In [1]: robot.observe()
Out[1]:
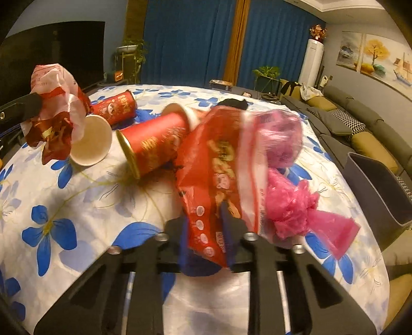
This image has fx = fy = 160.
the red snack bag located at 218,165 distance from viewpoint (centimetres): 13
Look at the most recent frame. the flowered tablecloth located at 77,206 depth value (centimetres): 13
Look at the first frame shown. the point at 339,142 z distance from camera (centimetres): 108
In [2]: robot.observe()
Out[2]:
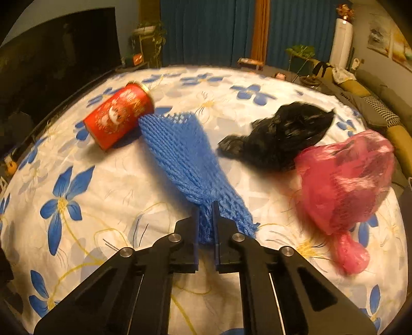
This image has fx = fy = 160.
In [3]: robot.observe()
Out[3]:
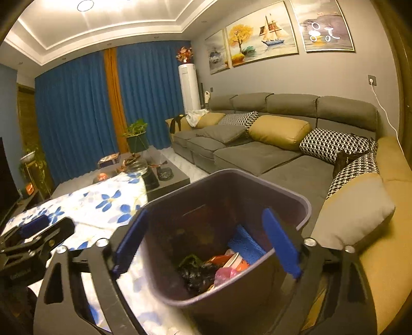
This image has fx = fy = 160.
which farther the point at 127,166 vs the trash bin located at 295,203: point at 127,166
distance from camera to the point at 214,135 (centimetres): 178
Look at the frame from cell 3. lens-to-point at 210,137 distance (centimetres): 186
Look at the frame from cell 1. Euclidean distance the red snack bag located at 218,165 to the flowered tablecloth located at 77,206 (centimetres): 16
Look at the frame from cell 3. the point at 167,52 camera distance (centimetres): 268
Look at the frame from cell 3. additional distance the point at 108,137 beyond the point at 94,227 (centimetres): 237
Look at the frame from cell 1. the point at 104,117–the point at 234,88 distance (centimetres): 162
